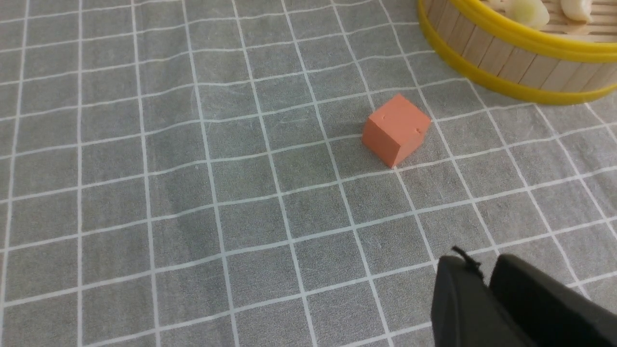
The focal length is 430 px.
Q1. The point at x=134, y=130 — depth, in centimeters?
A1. ~34.8 cm

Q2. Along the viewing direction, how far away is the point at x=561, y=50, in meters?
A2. ~0.345 m

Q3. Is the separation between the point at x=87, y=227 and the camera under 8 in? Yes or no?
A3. No

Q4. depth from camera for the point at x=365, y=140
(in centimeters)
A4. ~34.7 cm

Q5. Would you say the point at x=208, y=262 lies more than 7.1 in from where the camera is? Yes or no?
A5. Yes

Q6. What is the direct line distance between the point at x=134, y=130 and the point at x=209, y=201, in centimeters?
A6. ~9.2 cm

